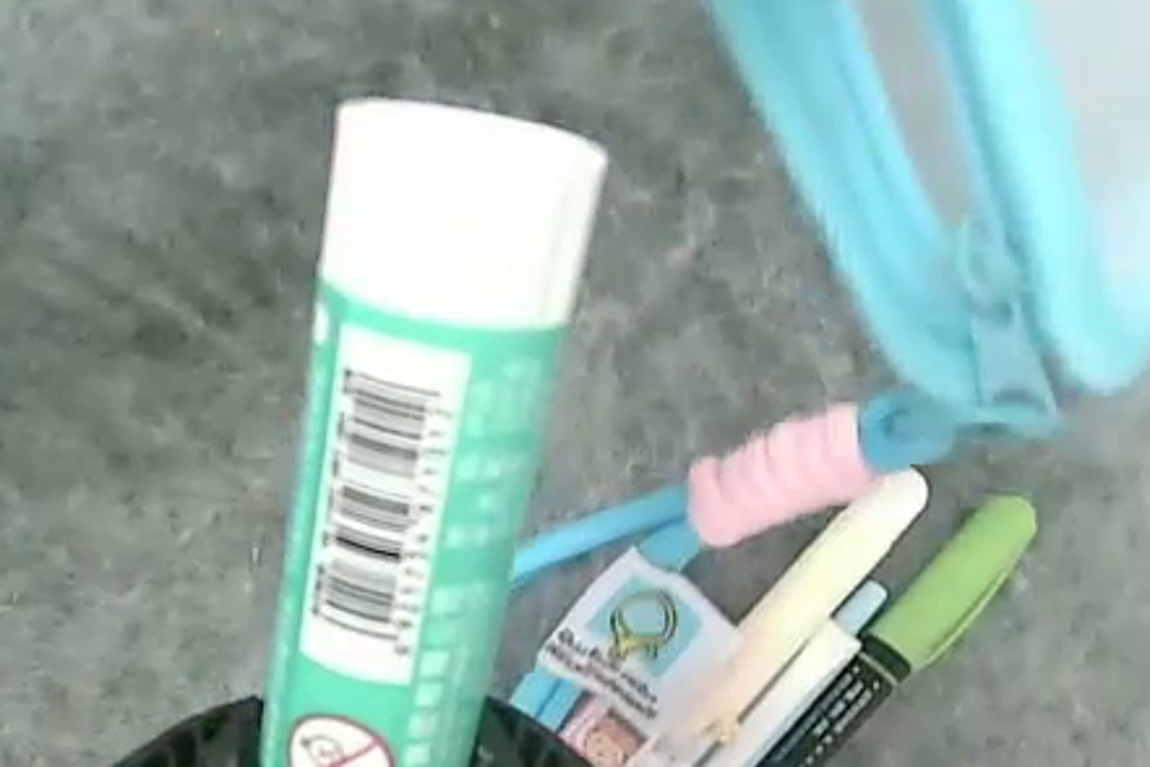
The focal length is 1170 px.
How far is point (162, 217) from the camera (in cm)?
21.9
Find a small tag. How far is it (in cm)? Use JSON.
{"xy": [619, 640], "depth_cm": 23.1}
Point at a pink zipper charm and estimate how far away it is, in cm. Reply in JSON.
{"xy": [788, 465], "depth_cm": 21.3}
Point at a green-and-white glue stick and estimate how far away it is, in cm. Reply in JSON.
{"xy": [415, 496], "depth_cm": 10.1}
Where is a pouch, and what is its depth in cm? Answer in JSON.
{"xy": [1036, 131], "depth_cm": 13.1}
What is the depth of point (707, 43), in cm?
23.0
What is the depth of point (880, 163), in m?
0.146
